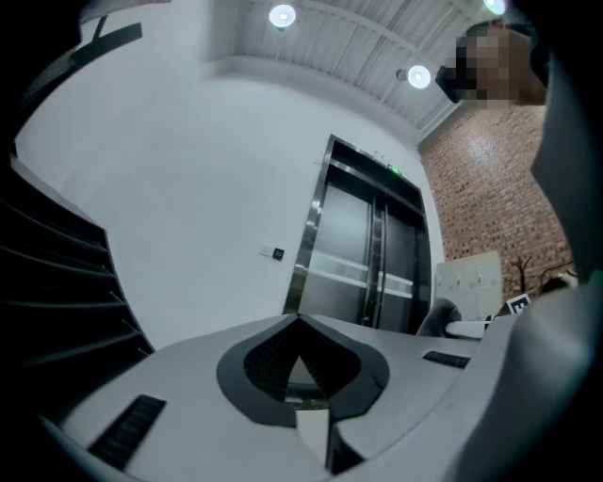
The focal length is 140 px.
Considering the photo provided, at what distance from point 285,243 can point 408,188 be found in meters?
2.329

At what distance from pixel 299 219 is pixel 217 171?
0.955 metres

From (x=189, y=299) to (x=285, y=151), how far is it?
1758mm

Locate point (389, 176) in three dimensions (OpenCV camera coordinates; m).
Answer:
(1.409, -0.977, 1.979)

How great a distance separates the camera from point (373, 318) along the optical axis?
4.361 ft

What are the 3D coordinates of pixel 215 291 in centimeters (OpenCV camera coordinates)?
(-65.0, 40.9, 94.1)

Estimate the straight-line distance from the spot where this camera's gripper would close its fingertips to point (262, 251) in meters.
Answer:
1.068

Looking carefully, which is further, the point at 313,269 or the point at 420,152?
the point at 420,152

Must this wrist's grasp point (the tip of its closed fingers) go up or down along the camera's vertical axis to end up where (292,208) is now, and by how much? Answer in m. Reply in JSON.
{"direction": "up", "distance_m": 0.322}

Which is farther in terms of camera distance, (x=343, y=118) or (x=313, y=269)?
(x=343, y=118)

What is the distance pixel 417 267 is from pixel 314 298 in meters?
1.687

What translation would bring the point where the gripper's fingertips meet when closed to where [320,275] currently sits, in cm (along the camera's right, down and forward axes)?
(18.2, 32.7, 127.4)

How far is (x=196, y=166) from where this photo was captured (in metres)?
1.181

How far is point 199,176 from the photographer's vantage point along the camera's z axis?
1.160m

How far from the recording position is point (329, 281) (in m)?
1.386

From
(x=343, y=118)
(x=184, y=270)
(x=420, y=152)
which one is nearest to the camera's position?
(x=184, y=270)

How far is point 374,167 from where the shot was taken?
1.925 m

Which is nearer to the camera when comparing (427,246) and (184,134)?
(184,134)

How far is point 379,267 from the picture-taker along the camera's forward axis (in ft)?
5.105

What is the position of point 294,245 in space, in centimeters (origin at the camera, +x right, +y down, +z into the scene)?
(-6.2, 6.9, 121.2)

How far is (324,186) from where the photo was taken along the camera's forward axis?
1724mm

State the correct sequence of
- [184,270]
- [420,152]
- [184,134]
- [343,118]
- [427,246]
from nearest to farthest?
[184,270] → [184,134] → [427,246] → [343,118] → [420,152]

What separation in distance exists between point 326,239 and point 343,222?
325mm

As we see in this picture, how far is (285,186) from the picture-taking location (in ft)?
4.491

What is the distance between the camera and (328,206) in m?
1.648

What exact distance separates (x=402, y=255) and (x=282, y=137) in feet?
7.454

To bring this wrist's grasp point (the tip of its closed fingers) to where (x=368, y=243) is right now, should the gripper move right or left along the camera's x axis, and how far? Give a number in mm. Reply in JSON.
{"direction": "right", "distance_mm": 814}
